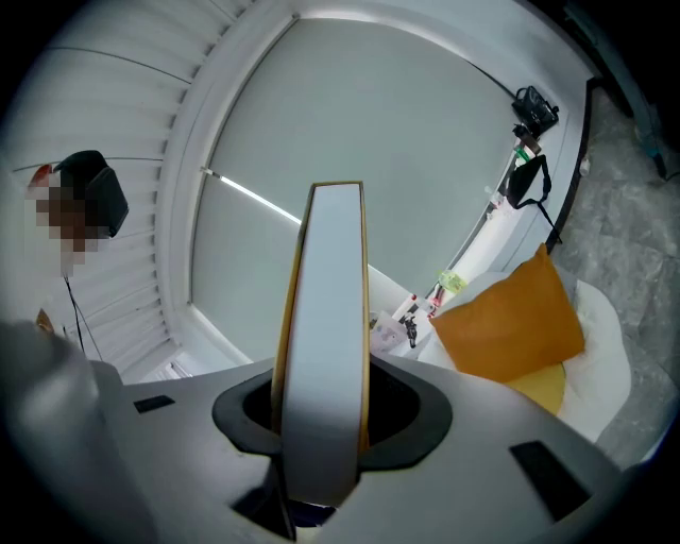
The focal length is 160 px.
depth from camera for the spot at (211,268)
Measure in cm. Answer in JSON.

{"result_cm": 131.2}

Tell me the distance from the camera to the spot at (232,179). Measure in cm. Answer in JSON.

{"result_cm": 100.5}

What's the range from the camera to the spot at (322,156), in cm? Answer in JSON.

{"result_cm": 82.8}

